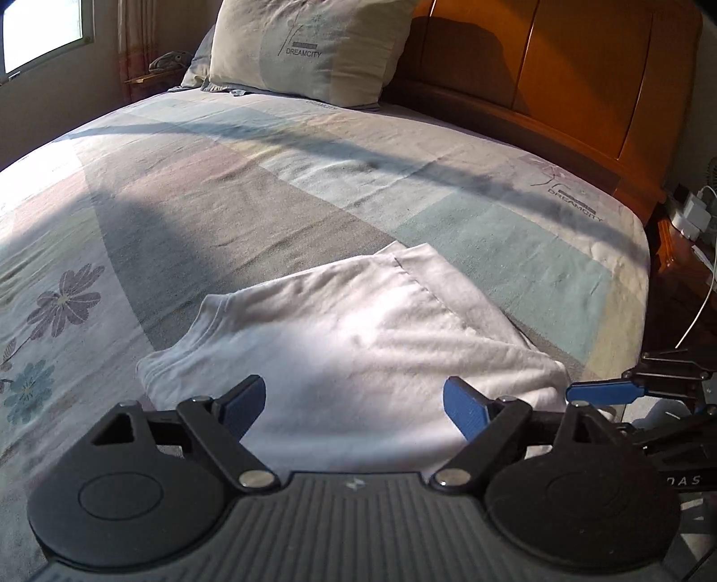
Pixel (483, 554) is how far from pixel (328, 453), in m? Roughly is fine.
roughly 0.14 m
Camera-to-pixel (252, 131) range, in m? Roughly is fine.
roughly 0.56 m
Hey, which is nearer the camera, pixel (109, 330) or pixel (456, 44)?
pixel (109, 330)
depth of pixel (328, 453)
(in m) Roughly is fine.
roughly 0.17 m
